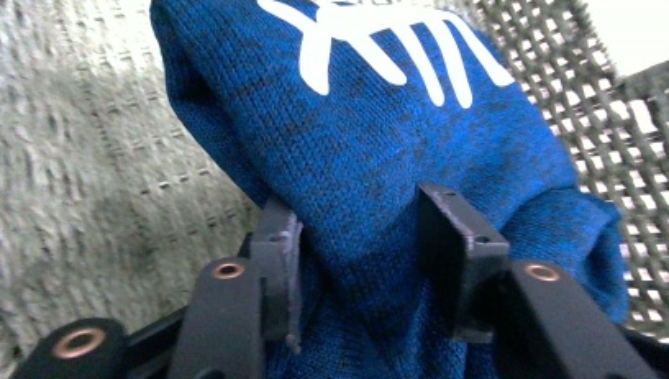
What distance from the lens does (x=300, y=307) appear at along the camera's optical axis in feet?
0.286

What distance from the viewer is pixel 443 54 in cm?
13.5

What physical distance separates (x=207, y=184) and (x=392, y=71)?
125 mm

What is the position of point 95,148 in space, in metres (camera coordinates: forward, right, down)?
(0.167, -0.114, -0.020)

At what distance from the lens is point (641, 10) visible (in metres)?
0.297

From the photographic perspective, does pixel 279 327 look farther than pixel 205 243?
No

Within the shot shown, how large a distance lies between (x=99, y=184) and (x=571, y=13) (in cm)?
25.7

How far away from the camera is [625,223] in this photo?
212 mm

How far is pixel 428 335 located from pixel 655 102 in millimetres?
175

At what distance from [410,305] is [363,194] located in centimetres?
3.2

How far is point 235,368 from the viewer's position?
4.8cm

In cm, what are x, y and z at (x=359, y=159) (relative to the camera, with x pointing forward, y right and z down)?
(9.3, 0.7, -0.8)

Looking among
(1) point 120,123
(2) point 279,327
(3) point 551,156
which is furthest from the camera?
(1) point 120,123

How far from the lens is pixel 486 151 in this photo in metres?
0.134

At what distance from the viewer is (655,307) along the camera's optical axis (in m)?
0.213

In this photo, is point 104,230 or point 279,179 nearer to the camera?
point 279,179

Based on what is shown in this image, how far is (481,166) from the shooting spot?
0.425 ft

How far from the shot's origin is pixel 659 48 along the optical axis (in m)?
0.295

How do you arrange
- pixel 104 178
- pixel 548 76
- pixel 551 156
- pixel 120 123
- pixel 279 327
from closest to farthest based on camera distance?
pixel 279 327
pixel 551 156
pixel 104 178
pixel 120 123
pixel 548 76

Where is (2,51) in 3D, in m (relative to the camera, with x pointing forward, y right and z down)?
(0.116, -0.110, -0.046)

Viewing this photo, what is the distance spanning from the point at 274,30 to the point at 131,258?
14.1cm

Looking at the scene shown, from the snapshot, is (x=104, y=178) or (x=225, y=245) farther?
(x=225, y=245)

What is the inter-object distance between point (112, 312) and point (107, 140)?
0.088m
